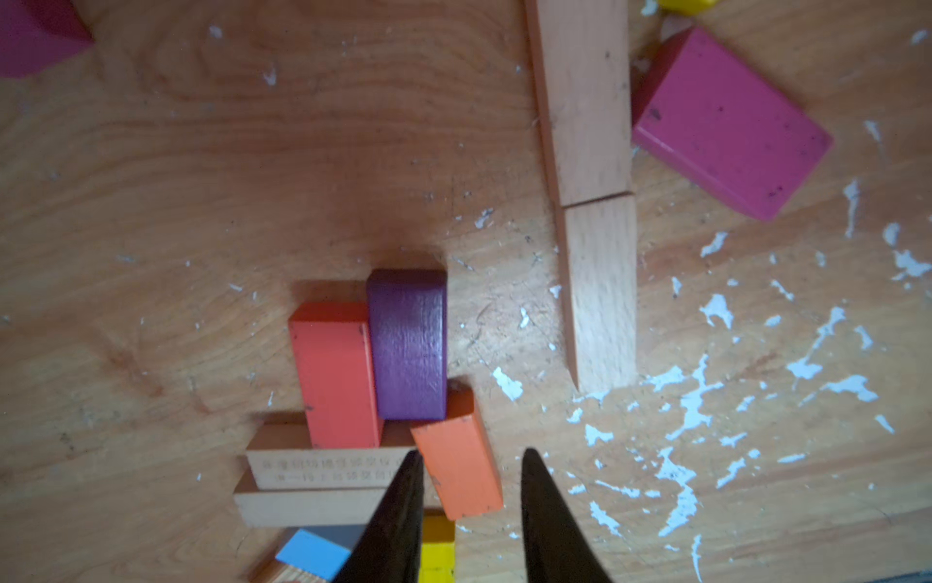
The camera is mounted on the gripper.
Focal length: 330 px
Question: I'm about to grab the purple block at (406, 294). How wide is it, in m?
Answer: Something like 0.029 meters.

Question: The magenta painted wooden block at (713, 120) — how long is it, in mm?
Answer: Roughly 63 millimeters.

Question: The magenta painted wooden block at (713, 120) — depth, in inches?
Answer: I'd say 4.0 inches.

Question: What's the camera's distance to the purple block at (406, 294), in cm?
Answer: It's about 11.9 centimeters away.

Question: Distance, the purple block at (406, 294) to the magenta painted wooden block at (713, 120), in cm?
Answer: 11.3 centimeters

